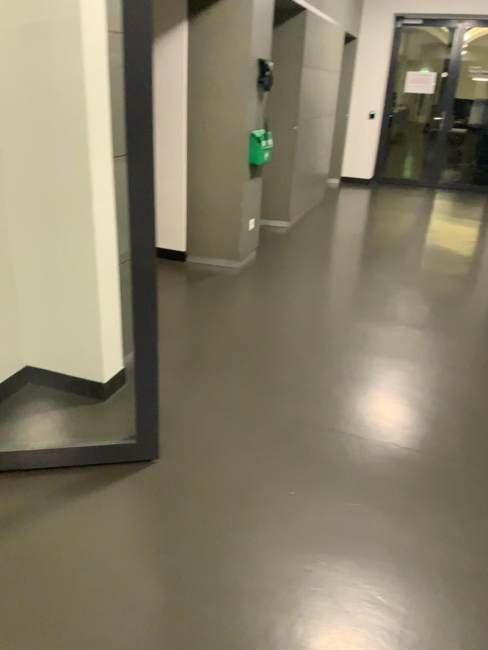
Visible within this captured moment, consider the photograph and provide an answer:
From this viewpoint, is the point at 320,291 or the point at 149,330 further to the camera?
the point at 320,291

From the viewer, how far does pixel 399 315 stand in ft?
12.3

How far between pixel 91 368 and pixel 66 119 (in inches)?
44.7

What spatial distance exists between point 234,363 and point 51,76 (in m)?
1.65

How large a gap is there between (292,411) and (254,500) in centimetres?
64

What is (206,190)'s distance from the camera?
4348mm

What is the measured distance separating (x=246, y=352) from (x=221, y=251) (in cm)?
160

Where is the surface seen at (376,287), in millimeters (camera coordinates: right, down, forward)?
(1048, -244, 4246)

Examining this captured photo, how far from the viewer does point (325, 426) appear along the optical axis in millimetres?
2494

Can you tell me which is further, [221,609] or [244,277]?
[244,277]

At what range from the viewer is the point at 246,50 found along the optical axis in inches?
154

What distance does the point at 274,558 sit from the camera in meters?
1.78

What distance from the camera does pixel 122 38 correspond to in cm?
160

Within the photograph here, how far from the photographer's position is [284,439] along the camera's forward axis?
2.39m

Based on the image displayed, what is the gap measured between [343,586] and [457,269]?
362 cm

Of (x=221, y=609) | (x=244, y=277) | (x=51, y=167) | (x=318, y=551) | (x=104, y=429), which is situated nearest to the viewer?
(x=221, y=609)

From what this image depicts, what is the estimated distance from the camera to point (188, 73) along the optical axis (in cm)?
404

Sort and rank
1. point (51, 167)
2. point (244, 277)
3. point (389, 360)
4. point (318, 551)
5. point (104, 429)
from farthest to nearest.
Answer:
point (244, 277) > point (389, 360) > point (104, 429) > point (51, 167) > point (318, 551)

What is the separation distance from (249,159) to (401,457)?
289 centimetres

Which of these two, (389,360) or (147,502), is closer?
(147,502)

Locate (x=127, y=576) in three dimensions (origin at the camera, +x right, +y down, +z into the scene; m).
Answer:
(-0.36, 0.81, 1.68)

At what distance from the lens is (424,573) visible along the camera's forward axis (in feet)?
5.75

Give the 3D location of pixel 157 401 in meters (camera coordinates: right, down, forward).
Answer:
(-0.41, 0.40, 2.58)
